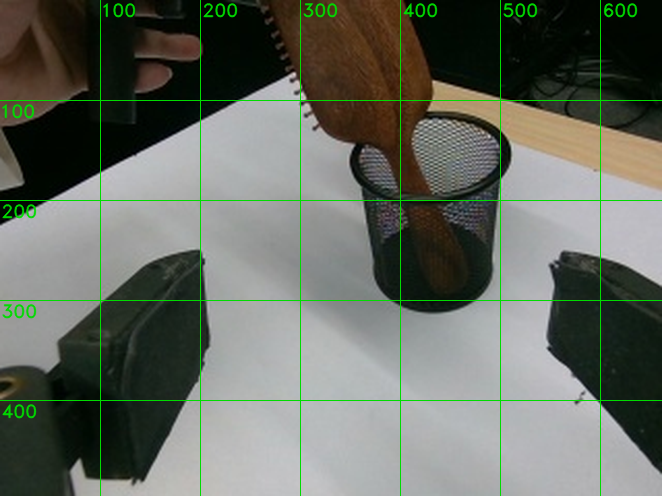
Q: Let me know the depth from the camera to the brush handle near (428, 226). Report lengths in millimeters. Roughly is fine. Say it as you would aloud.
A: two hundred forty-three millimetres
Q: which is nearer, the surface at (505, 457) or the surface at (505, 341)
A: the surface at (505, 457)
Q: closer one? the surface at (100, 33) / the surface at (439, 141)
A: the surface at (100, 33)
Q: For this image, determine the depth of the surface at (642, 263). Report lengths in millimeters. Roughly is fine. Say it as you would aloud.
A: two hundred ninety-two millimetres
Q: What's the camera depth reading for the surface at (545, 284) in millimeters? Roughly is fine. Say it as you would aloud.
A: two hundred ninety-five millimetres
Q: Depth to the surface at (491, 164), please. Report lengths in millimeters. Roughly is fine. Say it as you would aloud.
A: two hundred sixty millimetres
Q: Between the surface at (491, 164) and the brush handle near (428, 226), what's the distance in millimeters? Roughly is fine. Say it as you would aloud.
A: fifty-seven millimetres
